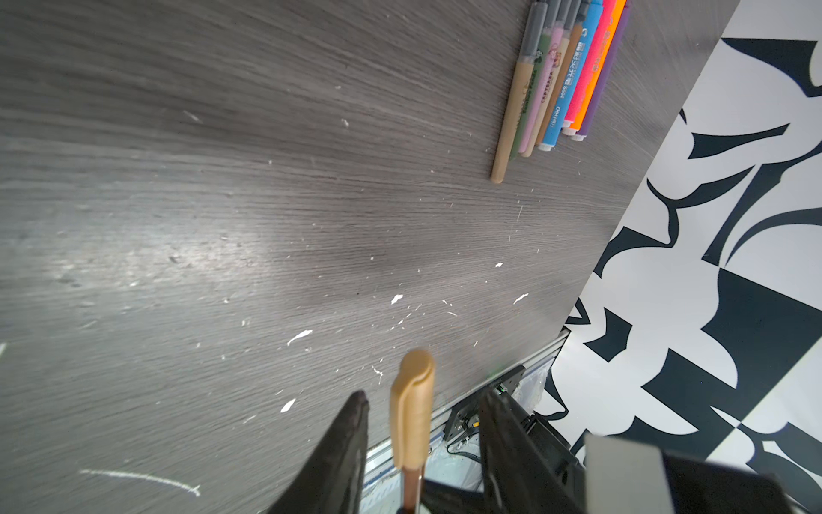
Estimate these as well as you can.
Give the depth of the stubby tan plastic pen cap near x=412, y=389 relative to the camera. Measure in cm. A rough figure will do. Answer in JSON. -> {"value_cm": 9}
